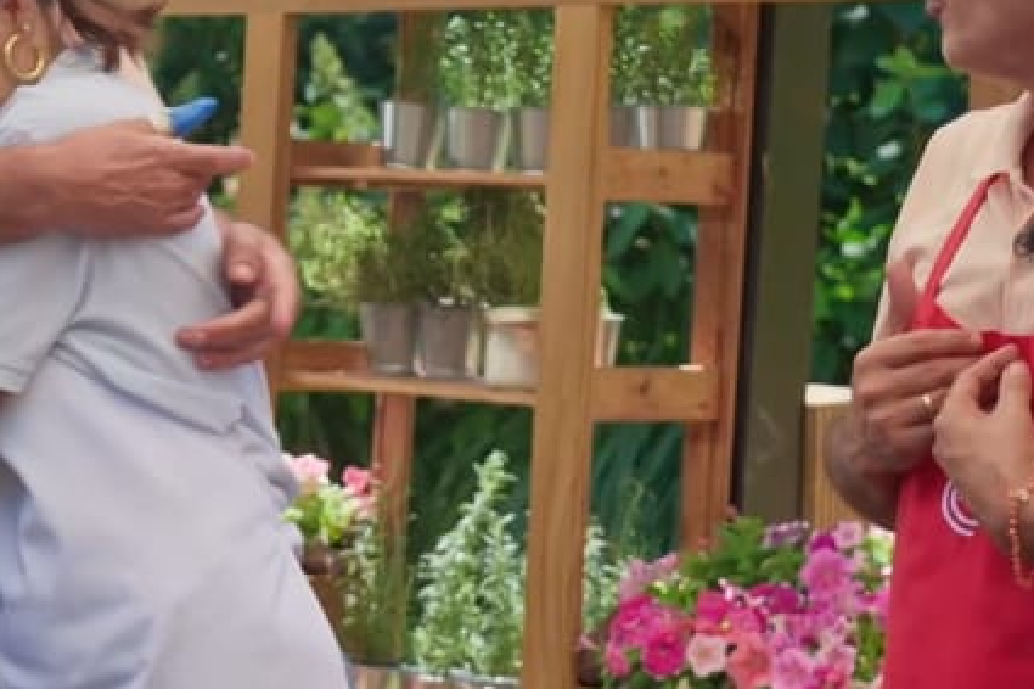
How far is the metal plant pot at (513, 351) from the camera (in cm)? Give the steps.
Opposite edges: (509, 305), (509, 386)
Actual size ~ 11.4 cm
Size in the image = 386 - 305 = 81 px
Focal length ~ 3160 px
Distance from the camera = focal length * actual size / size in the image = 3160 * 11.4 / 81 = 444.7 cm
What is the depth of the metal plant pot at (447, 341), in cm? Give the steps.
Opposite edges: (446, 303), (446, 379)
Actual size ~ 10.9 cm
Size in the image = 379 - 303 = 76 px
Distance from the camera = focal length * actual size / size in the image = 3160 * 10.9 / 76 = 453.2 cm
